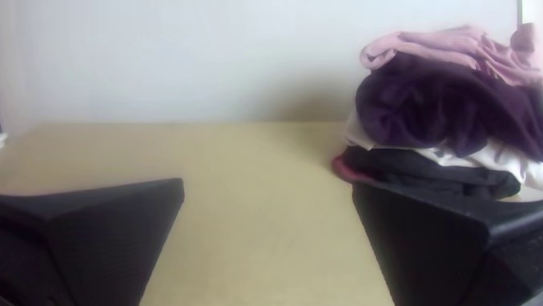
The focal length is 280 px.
- From this vantage point, how far off is the spot at pixel (261, 66)? No need to be exact.
- about 65 centimetres
- Depth of the spot at pixel (255, 38) from the viewer? No need to be exact.
- about 62 centimetres
- what depth is the spot at pixel (349, 286) at
No need to be exact.
- about 22 centimetres
- Quick one: depth of the spot at pixel (312, 207)? No need to be exact.
- about 33 centimetres
- Which is closer to the camera if you compare the spot at pixel (355, 158) and the spot at pixel (378, 243)?
- the spot at pixel (378, 243)
